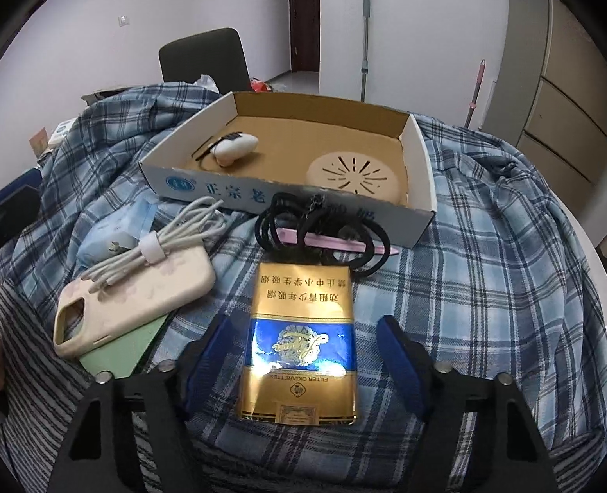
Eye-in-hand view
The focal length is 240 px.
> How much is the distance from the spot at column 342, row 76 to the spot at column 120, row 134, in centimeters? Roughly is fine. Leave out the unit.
119
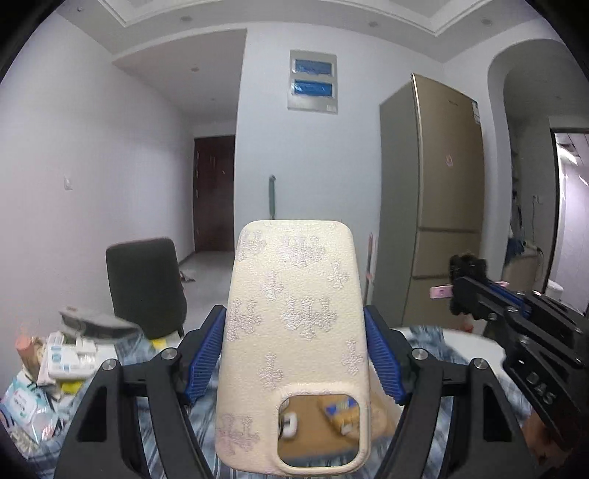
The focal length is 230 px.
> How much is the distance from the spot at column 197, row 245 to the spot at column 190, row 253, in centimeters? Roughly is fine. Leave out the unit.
26
